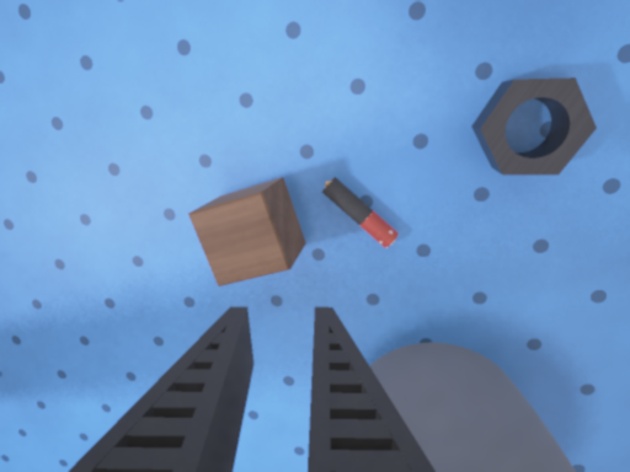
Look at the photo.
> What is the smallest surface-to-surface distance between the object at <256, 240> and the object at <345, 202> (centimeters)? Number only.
2
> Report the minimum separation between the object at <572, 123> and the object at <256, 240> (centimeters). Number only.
9
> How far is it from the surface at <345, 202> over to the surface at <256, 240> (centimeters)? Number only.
5
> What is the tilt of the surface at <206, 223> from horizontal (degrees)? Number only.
0
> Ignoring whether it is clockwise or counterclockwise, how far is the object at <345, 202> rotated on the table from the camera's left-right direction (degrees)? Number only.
40
